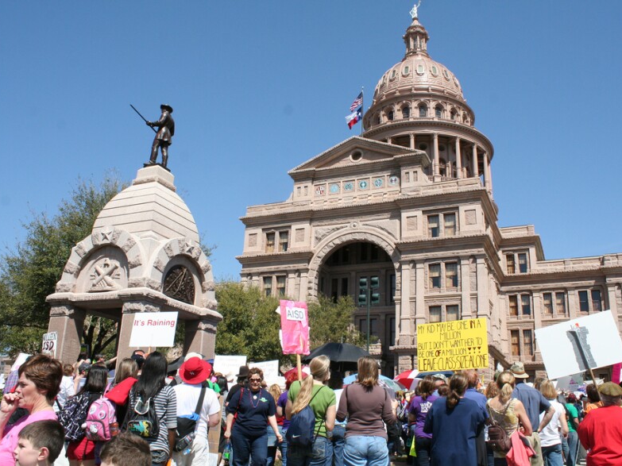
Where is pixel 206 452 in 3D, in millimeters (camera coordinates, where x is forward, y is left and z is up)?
(7588, 1392, -2925)

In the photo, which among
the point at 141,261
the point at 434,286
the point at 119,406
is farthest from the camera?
the point at 434,286

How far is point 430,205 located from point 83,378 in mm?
38286

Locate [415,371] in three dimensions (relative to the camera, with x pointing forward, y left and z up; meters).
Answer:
(21.22, -3.91, -5.22)

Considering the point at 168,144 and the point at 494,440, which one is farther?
the point at 168,144

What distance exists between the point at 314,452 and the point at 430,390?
117 inches

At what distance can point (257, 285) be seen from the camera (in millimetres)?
49441

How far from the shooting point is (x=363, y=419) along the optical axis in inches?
281

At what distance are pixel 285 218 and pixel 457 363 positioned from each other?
36007 mm

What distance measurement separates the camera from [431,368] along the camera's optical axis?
16.3 m

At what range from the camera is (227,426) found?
8.85 metres

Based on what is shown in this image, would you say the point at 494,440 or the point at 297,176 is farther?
the point at 297,176

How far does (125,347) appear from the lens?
12.3 metres

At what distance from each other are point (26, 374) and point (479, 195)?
139 ft

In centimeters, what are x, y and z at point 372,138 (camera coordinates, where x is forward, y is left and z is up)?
(6709, -735, 1120)

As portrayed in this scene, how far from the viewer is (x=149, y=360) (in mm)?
5938

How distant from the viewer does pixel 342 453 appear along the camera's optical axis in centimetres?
775

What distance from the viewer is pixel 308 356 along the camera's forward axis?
18023mm

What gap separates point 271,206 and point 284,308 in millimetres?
39238

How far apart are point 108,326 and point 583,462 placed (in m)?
18.9

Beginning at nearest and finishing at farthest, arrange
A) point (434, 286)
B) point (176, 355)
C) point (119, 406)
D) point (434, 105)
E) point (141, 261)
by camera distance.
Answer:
1. point (119, 406)
2. point (141, 261)
3. point (176, 355)
4. point (434, 286)
5. point (434, 105)

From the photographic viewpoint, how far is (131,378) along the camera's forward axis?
20.3 feet

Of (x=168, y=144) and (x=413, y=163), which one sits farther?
(x=413, y=163)
